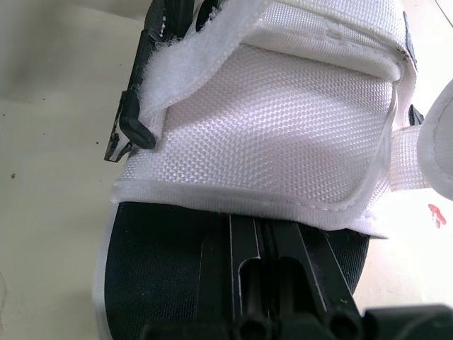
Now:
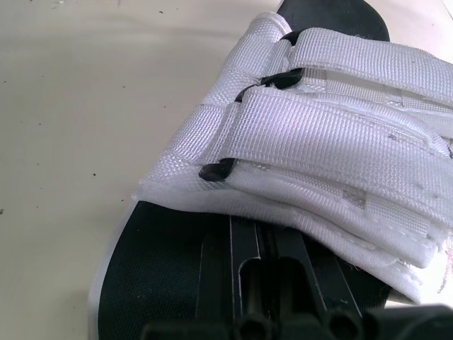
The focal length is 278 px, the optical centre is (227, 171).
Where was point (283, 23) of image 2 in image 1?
out of view
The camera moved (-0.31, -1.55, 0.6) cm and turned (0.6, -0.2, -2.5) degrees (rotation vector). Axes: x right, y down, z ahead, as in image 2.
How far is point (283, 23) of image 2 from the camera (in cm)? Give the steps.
In image 1: out of view, so can't triangulate
Estimated depth: about 10.4 cm
